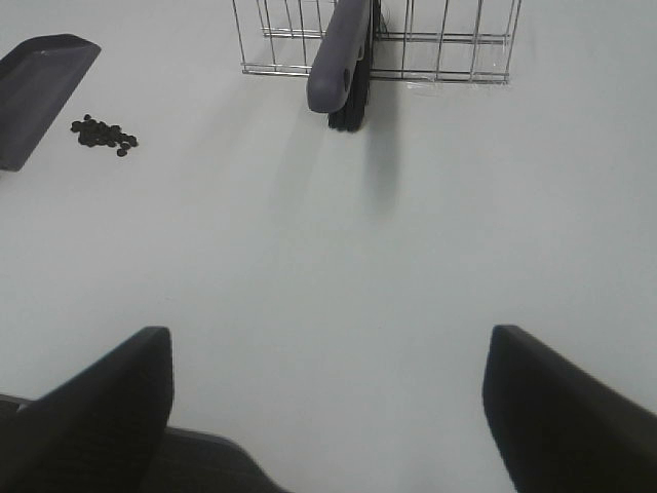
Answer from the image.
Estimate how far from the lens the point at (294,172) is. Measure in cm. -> 49.3 cm
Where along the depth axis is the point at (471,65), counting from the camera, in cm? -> 58.3 cm
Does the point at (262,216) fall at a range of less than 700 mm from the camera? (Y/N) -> Y
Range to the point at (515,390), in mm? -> 104 mm
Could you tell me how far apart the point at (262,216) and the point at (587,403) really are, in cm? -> 39.1 cm
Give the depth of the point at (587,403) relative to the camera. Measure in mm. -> 84 mm
